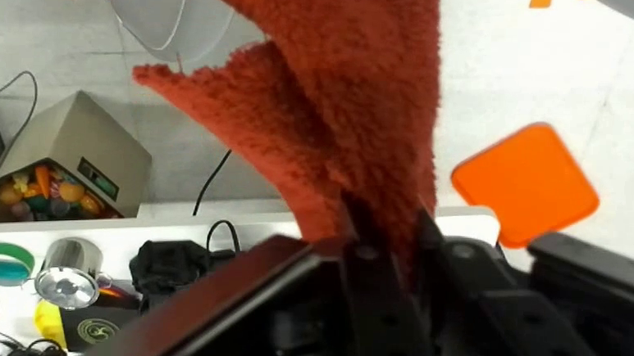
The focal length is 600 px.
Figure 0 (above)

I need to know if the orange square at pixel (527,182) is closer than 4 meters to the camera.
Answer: Yep.
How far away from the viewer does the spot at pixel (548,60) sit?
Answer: 1.42 meters.
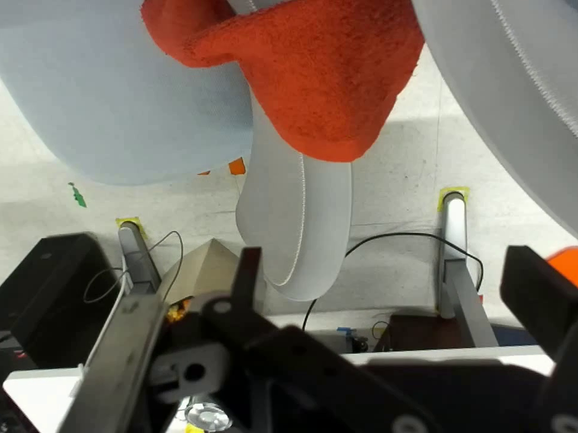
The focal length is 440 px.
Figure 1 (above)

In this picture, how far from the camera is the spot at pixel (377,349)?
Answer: 1.64 meters.
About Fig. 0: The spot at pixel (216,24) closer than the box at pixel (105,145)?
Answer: Yep.
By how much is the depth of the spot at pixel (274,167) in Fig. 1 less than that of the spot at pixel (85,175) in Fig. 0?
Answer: 0.85 meters.
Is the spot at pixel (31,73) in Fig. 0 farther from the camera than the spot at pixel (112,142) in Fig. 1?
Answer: Yep.
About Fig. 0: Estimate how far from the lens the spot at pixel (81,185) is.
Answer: 1.38 meters.
